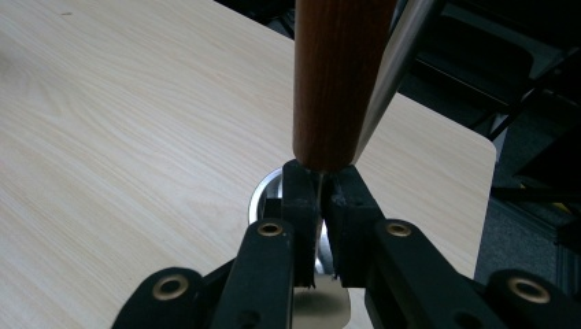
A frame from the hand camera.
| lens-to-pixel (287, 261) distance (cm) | 6.2 |
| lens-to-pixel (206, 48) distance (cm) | 49.2 |
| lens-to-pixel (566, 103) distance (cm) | 169.7 |
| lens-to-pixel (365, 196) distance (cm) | 8.3 |
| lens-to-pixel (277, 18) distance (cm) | 176.3 |
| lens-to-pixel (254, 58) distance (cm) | 49.6 |
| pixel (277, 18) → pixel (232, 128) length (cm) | 159.2 |
